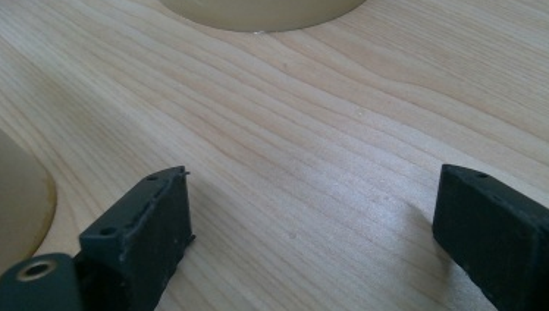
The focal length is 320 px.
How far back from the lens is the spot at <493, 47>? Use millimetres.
The spot at <493, 47> sits about 141 mm away.
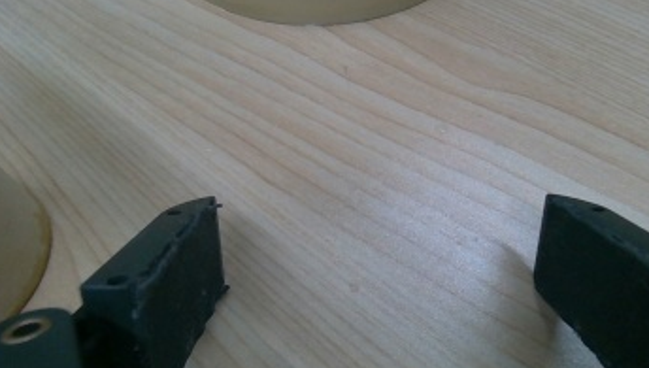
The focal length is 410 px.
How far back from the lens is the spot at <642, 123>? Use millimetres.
The spot at <642, 123> sits about 122 mm away.
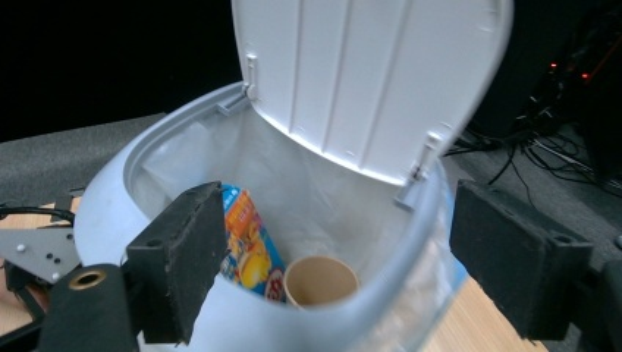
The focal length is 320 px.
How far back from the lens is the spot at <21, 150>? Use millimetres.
The spot at <21, 150> sits about 1400 mm away.
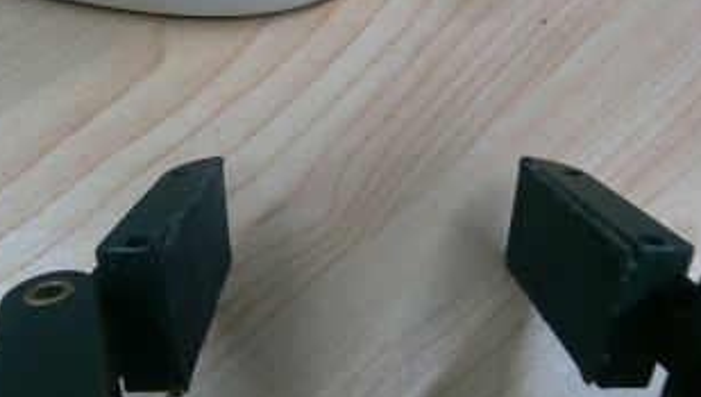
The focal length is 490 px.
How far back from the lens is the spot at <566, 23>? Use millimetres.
The spot at <566, 23> sits about 142 mm away.
